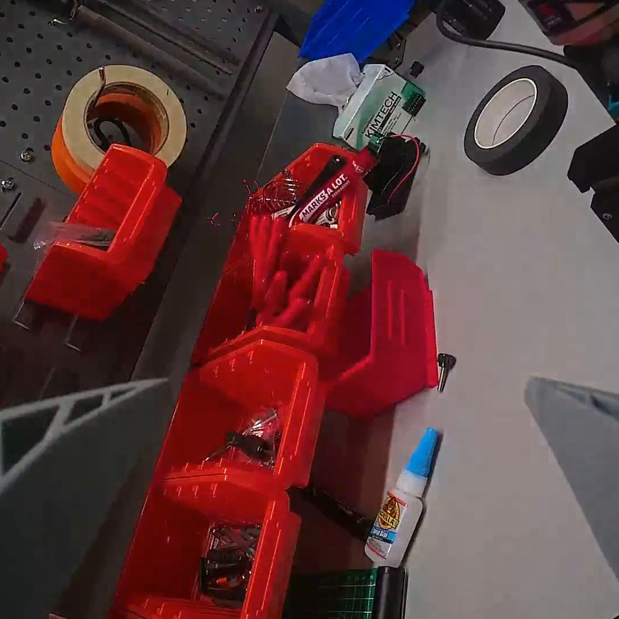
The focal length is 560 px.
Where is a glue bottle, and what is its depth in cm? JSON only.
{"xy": [394, 525], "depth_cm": 40.5}
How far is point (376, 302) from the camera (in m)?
0.478
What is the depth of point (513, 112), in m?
0.525
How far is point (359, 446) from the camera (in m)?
0.524
